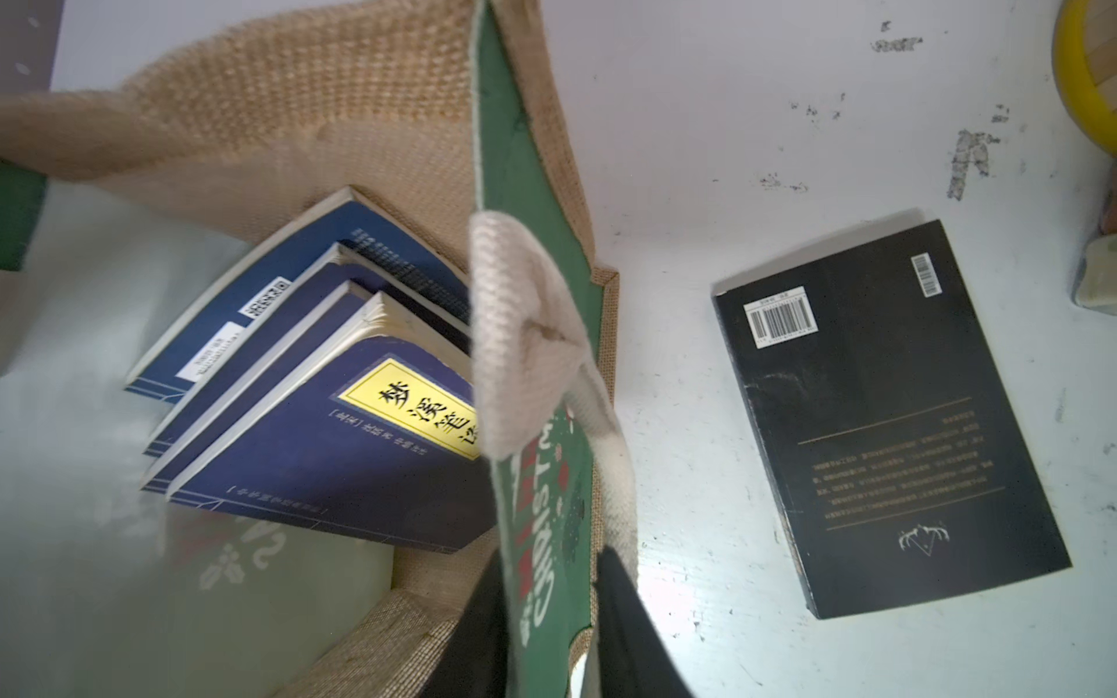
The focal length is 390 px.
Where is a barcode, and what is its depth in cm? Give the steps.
Pixel: (925, 270)
Edges: (919, 254), (933, 295)
Span in the image = √((933 - 919)² + (295 - 254)²) = 43 px
Real span ≈ 2.6 cm
Depth = focal length · real span / span in the image = 390 · 2.6 / 43 = 23.6 cm
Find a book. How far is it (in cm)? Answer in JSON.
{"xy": [897, 461], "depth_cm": 24.7}
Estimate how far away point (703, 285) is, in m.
0.288
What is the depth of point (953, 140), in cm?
26.7
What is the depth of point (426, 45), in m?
0.083
